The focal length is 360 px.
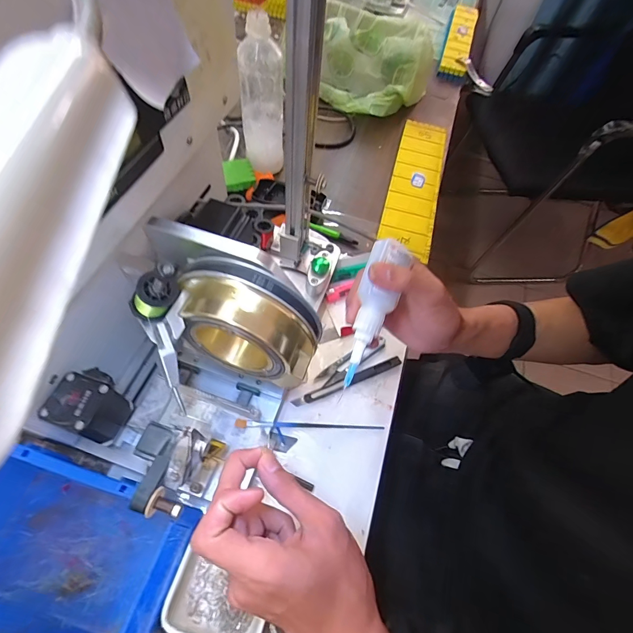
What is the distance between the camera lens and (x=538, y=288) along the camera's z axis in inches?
50.83

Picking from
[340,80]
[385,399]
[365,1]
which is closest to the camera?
[385,399]

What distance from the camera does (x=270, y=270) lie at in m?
0.251

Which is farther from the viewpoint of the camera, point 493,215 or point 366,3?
point 493,215

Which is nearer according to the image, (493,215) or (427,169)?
(427,169)

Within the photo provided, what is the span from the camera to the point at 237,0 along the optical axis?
0.885 metres

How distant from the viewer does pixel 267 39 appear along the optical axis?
0.462 m

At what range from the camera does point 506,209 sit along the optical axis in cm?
148.2

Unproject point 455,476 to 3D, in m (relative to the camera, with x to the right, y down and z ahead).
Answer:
(0.179, 0.206, 0.462)

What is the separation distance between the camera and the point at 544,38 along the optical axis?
90.7 cm

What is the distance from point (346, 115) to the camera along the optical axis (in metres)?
0.674

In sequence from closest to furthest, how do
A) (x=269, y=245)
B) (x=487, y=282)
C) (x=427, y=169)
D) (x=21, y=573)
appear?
(x=21, y=573) < (x=269, y=245) < (x=427, y=169) < (x=487, y=282)

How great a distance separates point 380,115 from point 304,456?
1.959 ft

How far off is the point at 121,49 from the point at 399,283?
0.222 meters

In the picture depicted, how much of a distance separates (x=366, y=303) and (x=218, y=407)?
0.206 metres

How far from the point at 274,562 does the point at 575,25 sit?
130.4 centimetres

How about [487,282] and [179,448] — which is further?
[487,282]

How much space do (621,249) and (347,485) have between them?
122.4 cm

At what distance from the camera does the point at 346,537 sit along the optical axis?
0.227m

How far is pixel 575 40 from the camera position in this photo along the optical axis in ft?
3.055

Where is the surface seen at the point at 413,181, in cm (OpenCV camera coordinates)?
(16.0, -22.4, 59.1)

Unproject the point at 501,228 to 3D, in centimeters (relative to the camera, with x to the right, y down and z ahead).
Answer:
(78.7, -37.4, 152.4)
